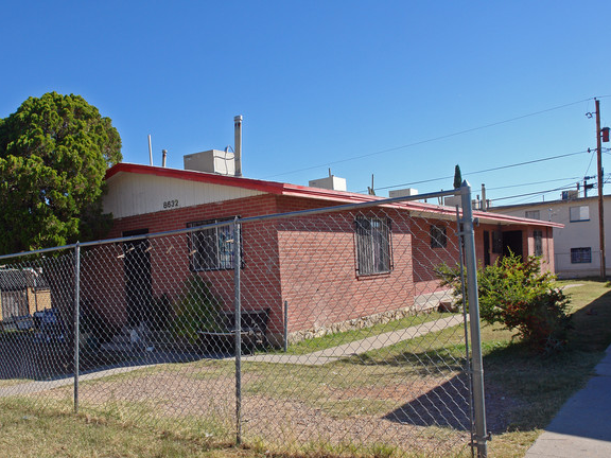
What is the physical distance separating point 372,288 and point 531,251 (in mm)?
14913

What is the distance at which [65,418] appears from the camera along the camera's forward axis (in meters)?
5.76

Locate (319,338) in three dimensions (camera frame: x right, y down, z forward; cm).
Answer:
(29, 225, 1058)

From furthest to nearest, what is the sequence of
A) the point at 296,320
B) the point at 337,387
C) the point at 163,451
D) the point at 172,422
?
the point at 296,320 → the point at 337,387 → the point at 172,422 → the point at 163,451

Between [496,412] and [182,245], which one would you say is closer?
[496,412]

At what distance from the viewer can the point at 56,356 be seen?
416 inches

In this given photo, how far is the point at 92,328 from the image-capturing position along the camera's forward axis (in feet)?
40.9

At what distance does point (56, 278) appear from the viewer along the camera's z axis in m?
11.7

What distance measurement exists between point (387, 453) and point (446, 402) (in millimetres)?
2042

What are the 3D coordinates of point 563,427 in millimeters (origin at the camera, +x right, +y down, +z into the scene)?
(2276, 1754, 4585)

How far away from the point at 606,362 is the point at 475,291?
510 cm

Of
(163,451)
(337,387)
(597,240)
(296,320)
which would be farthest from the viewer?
(597,240)

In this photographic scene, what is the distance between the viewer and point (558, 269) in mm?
33840

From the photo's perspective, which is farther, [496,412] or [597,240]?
[597,240]

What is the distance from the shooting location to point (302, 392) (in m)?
6.63

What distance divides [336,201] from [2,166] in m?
6.89

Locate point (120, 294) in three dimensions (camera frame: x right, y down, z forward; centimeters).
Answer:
(-467, 165, 1294)

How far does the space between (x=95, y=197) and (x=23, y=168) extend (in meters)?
1.65

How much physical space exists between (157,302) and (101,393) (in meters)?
4.62

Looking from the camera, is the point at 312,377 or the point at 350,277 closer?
the point at 312,377

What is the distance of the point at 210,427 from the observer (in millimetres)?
5067

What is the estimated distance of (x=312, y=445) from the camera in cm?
431

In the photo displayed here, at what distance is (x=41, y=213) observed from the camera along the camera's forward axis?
34.9ft
